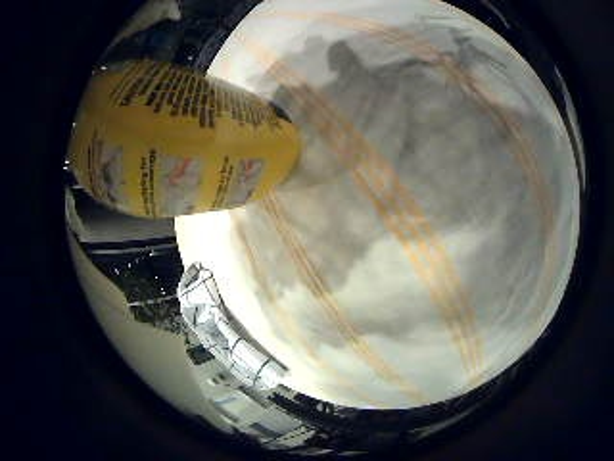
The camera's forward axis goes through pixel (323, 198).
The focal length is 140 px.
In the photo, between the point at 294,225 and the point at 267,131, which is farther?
the point at 294,225

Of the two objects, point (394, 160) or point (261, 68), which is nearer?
point (394, 160)

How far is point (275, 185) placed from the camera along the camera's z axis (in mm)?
87

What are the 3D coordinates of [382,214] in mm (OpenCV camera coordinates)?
(25, 11, 63)

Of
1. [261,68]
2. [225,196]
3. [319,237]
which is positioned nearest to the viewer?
[225,196]

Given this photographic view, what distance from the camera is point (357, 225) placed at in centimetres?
6.9

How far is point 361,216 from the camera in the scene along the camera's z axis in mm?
68

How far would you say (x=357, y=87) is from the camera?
0.068 meters

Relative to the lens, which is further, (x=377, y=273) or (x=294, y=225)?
(x=294, y=225)

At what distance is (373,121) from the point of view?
65 millimetres

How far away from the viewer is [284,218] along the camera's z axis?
93 millimetres

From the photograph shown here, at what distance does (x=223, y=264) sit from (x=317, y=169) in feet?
0.639

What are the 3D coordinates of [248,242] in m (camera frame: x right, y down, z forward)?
(-0.072, 0.048, 0.118)

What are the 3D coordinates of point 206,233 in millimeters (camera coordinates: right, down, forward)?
(-205, 73, 194)

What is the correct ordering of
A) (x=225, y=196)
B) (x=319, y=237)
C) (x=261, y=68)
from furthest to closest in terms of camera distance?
(x=261, y=68)
(x=319, y=237)
(x=225, y=196)

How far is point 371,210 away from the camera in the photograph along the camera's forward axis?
0.215ft

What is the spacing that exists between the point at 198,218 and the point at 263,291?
0.731ft

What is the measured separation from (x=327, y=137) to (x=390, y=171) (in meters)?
0.039

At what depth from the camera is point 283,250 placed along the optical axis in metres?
0.095

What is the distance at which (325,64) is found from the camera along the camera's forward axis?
7.8 cm

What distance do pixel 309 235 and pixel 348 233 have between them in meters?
0.024
